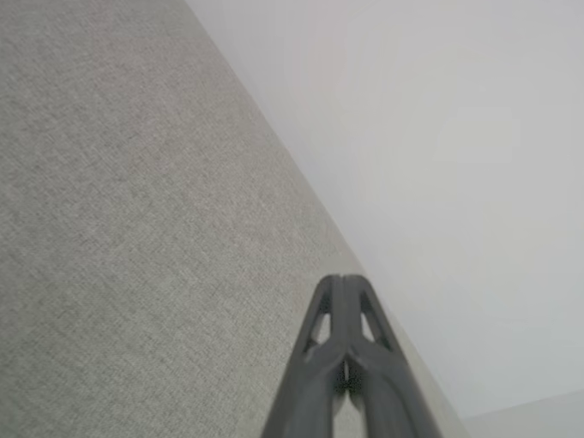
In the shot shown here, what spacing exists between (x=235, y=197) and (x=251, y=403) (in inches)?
5.26

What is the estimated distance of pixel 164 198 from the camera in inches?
9.47

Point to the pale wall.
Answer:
[570,142]

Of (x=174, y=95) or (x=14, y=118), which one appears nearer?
(x=14, y=118)

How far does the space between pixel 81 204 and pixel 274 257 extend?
0.13 metres

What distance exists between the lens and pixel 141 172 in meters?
0.24

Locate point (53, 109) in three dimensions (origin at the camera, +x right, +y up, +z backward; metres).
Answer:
(-0.112, 0.052, -0.210)

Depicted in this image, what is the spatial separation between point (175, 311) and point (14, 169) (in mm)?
92

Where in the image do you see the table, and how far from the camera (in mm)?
(14, 228), 172 mm

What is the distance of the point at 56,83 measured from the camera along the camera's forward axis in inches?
8.57

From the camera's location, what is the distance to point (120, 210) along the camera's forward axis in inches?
8.43

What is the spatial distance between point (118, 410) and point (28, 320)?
4.9cm

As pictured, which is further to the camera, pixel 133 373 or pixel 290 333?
pixel 290 333

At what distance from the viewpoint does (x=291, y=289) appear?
0.29 m

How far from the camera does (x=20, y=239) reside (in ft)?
0.57

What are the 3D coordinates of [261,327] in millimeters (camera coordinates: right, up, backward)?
(-18, -66, -255)

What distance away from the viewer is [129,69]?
0.27 m

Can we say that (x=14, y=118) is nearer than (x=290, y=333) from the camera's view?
Yes

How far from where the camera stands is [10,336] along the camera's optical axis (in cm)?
15.8
